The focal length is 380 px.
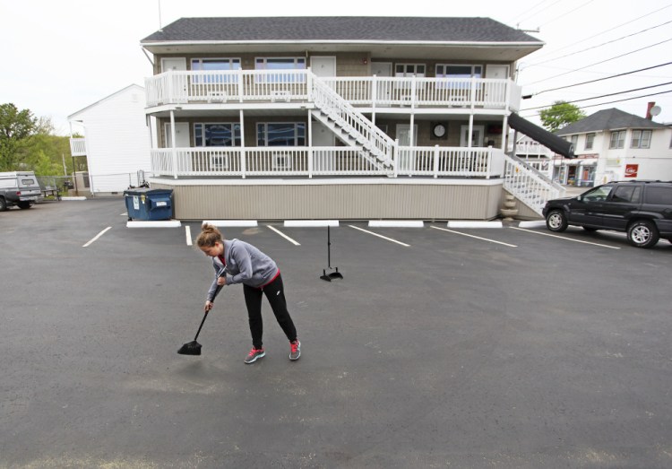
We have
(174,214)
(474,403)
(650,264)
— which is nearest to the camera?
(474,403)

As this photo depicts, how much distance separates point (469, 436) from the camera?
306 centimetres

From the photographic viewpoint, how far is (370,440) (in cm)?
302

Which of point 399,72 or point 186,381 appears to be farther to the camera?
point 399,72

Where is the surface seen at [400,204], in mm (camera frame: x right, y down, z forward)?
(2428, -1139, 14289)

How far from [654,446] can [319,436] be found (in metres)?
2.59

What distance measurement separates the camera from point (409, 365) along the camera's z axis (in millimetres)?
4172

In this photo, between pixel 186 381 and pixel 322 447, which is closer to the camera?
pixel 322 447

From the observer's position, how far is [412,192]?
46.6ft

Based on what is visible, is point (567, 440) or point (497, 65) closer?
point (567, 440)

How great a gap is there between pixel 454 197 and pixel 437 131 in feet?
17.4

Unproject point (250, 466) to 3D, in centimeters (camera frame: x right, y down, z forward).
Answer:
(-61, 166, 273)

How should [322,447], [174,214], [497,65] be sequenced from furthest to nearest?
[497,65], [174,214], [322,447]

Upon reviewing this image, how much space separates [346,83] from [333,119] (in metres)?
2.74

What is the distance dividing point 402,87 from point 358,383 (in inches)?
586

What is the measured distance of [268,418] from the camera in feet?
10.8

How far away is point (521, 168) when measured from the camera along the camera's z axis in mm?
15211

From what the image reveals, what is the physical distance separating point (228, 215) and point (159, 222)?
236 cm

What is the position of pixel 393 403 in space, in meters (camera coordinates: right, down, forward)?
(0.53, 1.54, 3.50)

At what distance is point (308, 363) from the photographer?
4.20 metres

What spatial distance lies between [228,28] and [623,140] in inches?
1506

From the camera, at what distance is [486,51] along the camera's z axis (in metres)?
16.7

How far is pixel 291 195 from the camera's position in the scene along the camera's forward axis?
46.6 feet
